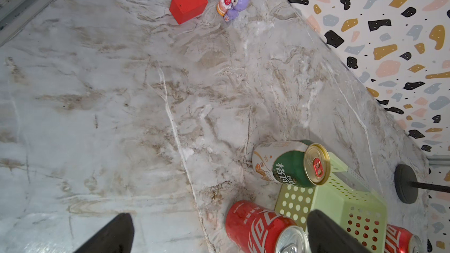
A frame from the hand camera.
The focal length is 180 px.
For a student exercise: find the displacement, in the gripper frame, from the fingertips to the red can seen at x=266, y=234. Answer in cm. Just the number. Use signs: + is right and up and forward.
(5.5, -12.1, 7.0)
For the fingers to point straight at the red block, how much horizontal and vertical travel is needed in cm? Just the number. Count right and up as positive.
(-4.9, 11.3)
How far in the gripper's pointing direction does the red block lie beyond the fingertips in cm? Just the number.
27.9
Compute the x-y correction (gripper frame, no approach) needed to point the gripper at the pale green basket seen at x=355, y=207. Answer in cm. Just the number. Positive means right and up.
(29.2, -24.5)
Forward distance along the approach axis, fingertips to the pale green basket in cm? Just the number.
20.3
